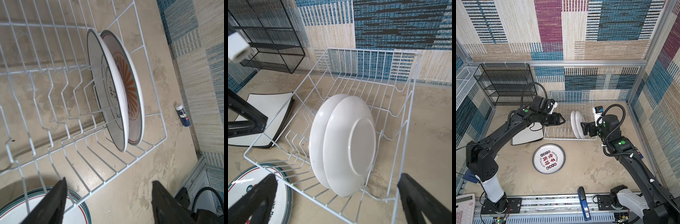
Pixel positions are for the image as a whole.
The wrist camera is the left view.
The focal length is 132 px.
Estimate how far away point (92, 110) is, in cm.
32.8
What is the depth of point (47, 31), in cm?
28.5
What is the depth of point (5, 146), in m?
0.231
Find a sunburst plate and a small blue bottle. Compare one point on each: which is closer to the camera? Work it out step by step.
Sunburst plate: at (129, 85), depth ≈ 17.3 cm
Small blue bottle: at (182, 115), depth ≈ 52.8 cm
Compare the depths: 17.3 < 52.8
Closer: sunburst plate
